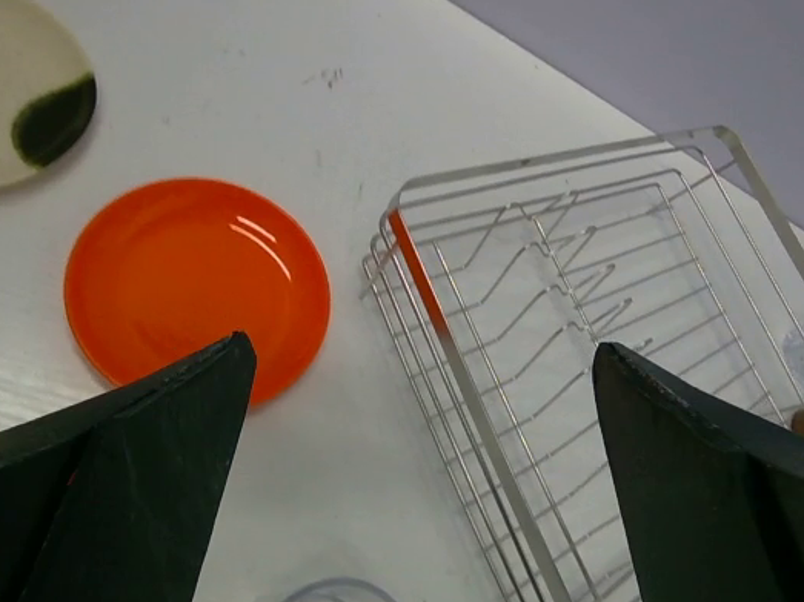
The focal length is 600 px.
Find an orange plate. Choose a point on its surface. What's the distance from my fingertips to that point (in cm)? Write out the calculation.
Where the fingertips would meet: at (421, 351), depth ~ 14.9 cm
Orange plate: at (186, 261), depth ~ 37.2 cm
Ahead = object depth - fingertip depth = 37.2 - 14.9 = 22.3 cm
Right of the fingertips ~ -15.5 cm
Down from the fingertips ~ -2.9 cm
Total distance = sqrt(ahead**2 + right**2 + down**2) = sqrt(22.3**2 + (-15.5)**2 + (-2.9)**2) = 27.3 cm
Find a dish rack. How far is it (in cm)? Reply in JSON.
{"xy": [506, 267], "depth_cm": 50.4}
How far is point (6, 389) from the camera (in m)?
0.307
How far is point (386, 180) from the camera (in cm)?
48.0
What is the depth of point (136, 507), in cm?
9.5
